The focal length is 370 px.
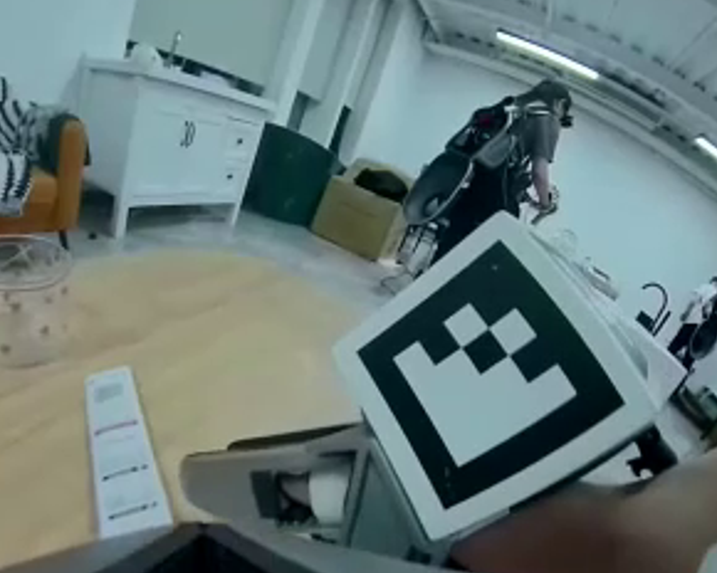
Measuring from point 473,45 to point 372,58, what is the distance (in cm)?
173.5

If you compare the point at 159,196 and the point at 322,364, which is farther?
the point at 159,196

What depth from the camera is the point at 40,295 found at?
0.696 ft

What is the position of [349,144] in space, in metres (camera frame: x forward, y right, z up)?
(4.739, -0.043, 1.746)

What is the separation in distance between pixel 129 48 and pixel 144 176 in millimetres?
945

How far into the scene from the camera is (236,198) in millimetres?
2307

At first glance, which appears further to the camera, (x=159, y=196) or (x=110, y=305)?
(x=159, y=196)

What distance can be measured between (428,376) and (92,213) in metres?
2.154

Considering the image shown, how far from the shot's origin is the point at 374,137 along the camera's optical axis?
5.039 m

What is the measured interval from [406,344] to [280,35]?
354.0 centimetres

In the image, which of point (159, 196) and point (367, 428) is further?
point (159, 196)

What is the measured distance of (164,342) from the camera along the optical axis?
0.345 meters

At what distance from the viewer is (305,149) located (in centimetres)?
269.5

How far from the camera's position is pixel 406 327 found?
11.3cm

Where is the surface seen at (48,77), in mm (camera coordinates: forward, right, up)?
(1250, -1304, 1059)

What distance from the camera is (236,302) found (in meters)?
0.493

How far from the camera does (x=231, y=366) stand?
36.3 centimetres

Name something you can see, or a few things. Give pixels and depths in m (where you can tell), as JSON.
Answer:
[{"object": "clear glass jug", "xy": [16, 290]}, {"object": "white cabinet", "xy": [179, 129], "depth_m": 1.624}]
